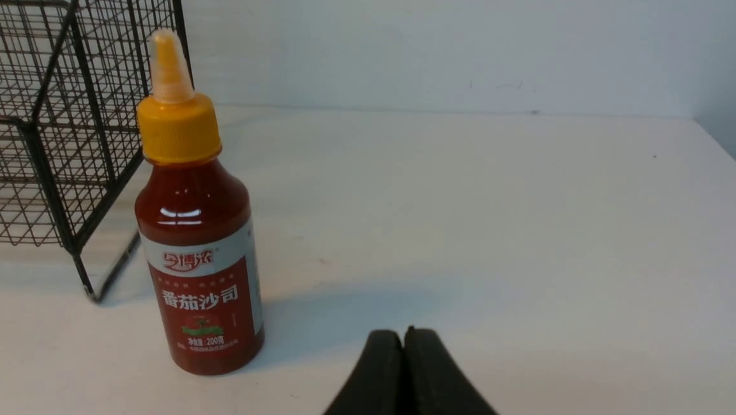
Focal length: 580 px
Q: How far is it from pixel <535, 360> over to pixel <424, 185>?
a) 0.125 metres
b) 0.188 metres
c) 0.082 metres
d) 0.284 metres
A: b
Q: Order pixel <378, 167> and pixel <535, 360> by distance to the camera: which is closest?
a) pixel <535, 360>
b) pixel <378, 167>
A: a
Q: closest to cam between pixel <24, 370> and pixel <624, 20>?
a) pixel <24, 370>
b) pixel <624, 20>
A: a
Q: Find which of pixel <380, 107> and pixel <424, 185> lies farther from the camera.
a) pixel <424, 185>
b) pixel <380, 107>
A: b
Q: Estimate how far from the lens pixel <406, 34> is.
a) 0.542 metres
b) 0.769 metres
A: a
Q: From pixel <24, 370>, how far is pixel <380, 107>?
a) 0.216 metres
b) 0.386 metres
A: b
